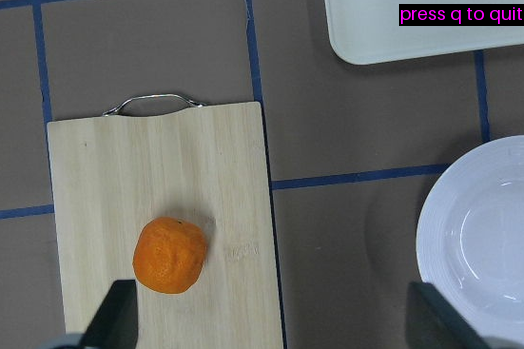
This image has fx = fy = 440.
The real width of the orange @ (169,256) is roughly 0.071 m.
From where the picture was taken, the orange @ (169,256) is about 0.428 m away.
